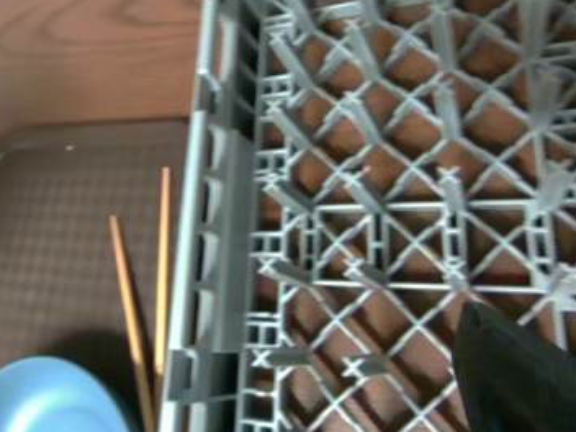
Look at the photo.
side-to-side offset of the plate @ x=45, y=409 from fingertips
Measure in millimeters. The horizontal offset in the image from the tool tip to the plate @ x=45, y=409 is 147 mm left.
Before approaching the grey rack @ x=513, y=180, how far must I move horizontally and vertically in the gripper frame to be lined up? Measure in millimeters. To line the gripper up with the grey rack @ x=513, y=180 in its own frame, it should move 192 mm right and 87 mm down.
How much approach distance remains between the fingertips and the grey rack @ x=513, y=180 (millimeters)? The axial distance from the jaws to the grey rack @ x=513, y=180 is 236 mm.
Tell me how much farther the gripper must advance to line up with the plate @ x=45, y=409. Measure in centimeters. In the pointing direction, the distance still to close between the jaws and the plate @ x=45, y=409 is 24.7 cm.
